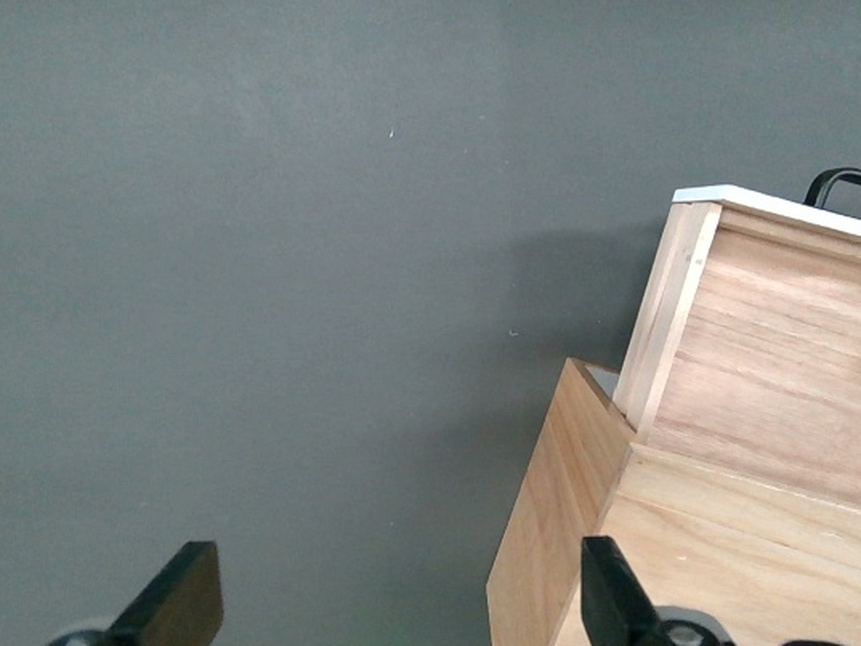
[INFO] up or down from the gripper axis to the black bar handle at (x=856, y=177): up
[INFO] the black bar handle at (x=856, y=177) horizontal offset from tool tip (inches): right: 10.8
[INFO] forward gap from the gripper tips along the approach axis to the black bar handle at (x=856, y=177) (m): 0.244
